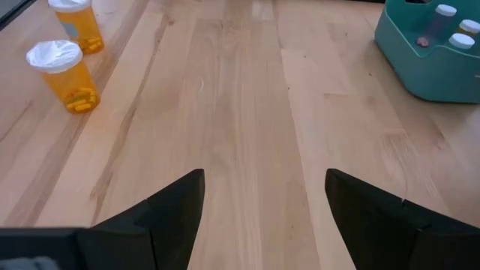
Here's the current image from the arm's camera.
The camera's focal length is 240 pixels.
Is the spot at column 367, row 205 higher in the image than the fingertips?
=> no
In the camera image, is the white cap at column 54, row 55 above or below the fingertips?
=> above
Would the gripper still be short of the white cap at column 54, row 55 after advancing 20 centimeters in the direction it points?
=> no
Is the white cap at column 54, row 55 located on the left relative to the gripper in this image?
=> yes
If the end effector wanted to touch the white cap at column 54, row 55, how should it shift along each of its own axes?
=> left: 18.9 centimeters, then up: 4.7 centimeters, then forward: 14.5 centimeters
